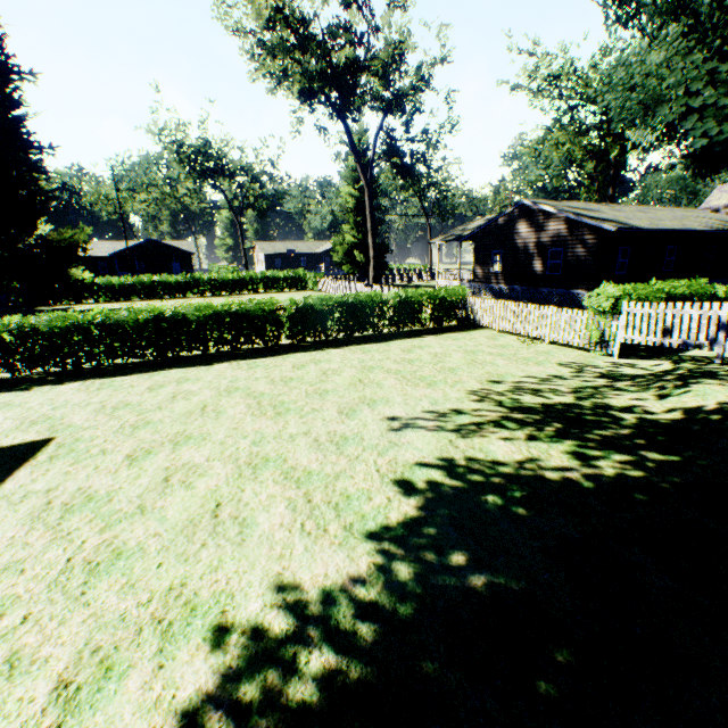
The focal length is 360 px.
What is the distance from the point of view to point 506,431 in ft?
23.0

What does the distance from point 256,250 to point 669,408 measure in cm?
7651

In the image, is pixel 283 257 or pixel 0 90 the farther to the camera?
pixel 283 257

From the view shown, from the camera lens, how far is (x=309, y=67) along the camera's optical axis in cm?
2067

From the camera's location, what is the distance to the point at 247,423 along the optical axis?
761 cm

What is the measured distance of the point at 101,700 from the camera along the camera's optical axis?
2.85 metres

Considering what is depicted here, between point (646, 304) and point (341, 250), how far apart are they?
33362 mm

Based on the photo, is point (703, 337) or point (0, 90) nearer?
point (703, 337)

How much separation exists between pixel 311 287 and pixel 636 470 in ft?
116

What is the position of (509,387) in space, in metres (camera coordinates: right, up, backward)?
(3.72, -0.60, -9.33)

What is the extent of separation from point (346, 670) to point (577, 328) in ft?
41.4

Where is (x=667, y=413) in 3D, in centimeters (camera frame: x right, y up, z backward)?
(631, -103, -757)

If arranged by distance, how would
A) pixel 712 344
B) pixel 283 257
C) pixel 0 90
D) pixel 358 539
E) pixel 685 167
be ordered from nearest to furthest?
pixel 358 539 → pixel 712 344 → pixel 0 90 → pixel 685 167 → pixel 283 257

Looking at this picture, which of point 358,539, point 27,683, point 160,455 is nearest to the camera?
point 27,683

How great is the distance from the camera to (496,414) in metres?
7.76

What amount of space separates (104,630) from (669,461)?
7828 mm

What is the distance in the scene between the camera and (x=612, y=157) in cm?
3812

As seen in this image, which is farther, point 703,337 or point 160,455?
point 703,337

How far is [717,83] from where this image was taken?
63.4ft

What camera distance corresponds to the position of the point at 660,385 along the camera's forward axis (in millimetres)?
8844

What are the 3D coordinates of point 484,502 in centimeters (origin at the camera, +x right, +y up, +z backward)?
(165, -191, -502)

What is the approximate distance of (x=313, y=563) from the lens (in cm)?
407

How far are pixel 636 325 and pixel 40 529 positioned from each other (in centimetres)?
1408
